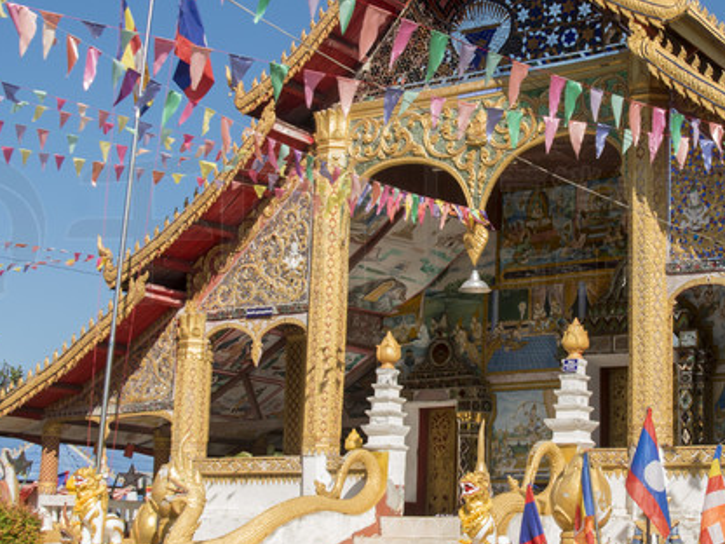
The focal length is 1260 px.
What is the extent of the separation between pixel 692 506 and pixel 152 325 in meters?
7.99

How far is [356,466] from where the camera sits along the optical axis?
14.0 meters

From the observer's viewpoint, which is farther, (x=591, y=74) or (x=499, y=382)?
(x=499, y=382)

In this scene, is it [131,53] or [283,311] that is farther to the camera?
[283,311]

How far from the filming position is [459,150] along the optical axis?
14873mm

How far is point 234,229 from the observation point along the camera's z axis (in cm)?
1682

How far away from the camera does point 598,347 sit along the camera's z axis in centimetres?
1684

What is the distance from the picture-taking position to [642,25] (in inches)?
525

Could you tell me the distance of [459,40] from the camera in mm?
14968

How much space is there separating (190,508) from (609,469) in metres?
4.41

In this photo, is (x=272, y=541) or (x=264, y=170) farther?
(x=264, y=170)

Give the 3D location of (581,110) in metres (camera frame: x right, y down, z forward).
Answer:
(2.51, -1.86, 14.27)

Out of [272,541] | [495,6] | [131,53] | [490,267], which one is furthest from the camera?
[490,267]

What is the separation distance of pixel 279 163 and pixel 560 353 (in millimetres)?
4905

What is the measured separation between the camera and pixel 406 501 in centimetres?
1816

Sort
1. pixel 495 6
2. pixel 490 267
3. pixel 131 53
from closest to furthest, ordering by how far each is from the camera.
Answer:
pixel 131 53
pixel 495 6
pixel 490 267

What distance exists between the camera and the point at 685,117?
43.3 feet

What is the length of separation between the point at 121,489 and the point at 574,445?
12090mm

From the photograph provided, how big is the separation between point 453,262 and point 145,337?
447 centimetres

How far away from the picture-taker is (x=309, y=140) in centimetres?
1635

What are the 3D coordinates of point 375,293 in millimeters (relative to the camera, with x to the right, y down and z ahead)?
(201, 310, 18329)

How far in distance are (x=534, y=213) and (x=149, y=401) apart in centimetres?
590

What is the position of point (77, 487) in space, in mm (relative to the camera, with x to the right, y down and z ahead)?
(-2865, 2175, 13221)
